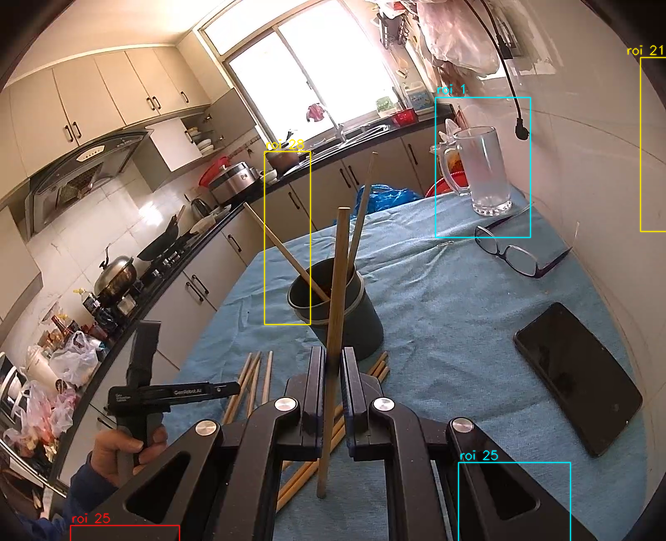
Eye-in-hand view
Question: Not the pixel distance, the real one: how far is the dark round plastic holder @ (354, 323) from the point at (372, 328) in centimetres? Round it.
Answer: 3 centimeters.

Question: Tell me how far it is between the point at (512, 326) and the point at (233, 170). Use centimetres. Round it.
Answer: 176 centimeters.

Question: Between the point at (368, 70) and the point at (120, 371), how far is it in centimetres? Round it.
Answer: 233 centimeters.

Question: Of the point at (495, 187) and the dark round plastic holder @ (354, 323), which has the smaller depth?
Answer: The dark round plastic holder @ (354, 323).

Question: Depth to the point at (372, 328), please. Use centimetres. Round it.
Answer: 28 centimeters.

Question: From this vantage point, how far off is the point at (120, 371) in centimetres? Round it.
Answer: 71 centimeters.

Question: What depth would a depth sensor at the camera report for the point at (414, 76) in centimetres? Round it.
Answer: 117 centimeters.

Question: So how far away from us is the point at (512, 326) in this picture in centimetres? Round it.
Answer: 22 centimeters.

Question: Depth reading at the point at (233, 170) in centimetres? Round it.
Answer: 153 centimeters.

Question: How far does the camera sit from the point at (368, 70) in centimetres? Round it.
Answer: 136 centimeters.

